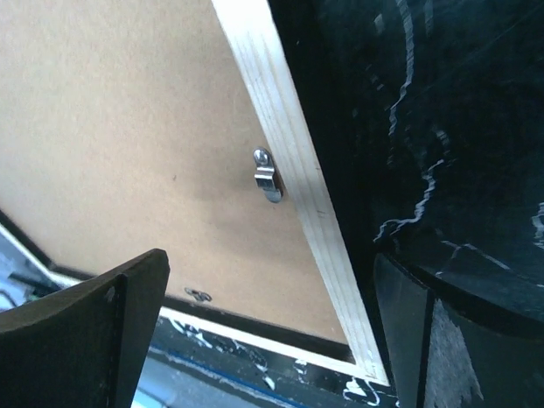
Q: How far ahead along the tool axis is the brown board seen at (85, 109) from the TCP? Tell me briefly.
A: Estimated 0.064 m.
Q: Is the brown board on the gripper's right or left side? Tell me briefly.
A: Left, I think.
